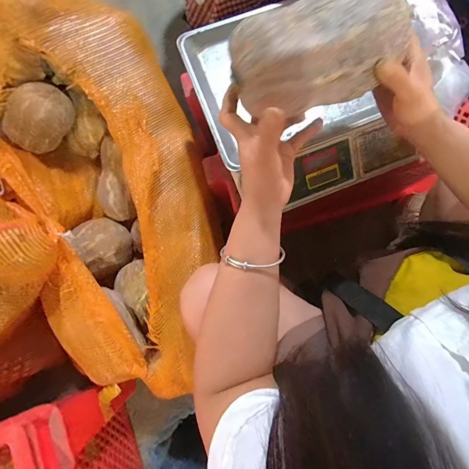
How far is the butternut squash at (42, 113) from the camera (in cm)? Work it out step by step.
Edges: (1, 119), (75, 119)
Real span ≈ 14.3 cm
Span in the image = 75 - 1 = 74 px
Focal length ≈ 300 px
Depth = focal length · real span / span in the image = 300 · 14.3 / 74 = 58.0 cm
